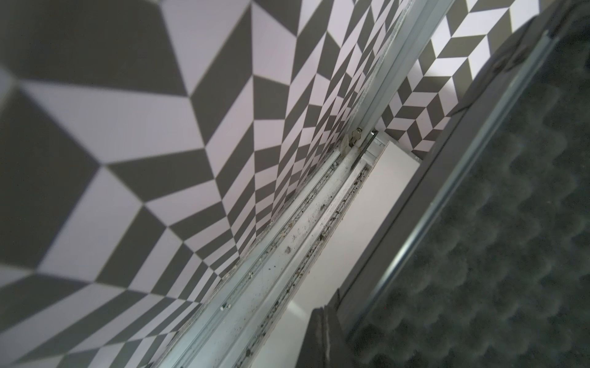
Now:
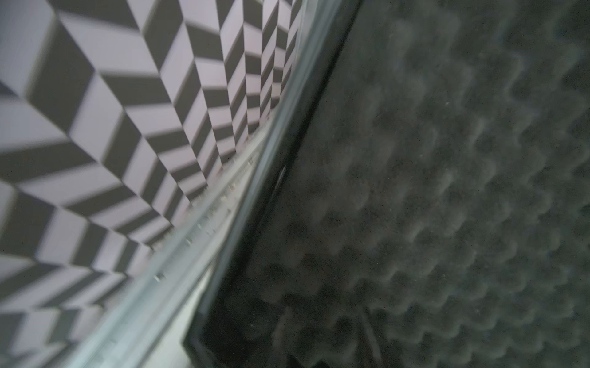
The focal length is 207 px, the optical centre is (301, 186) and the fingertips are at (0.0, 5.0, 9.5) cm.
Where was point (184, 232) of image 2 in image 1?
[249, 265]
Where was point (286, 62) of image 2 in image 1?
[341, 108]
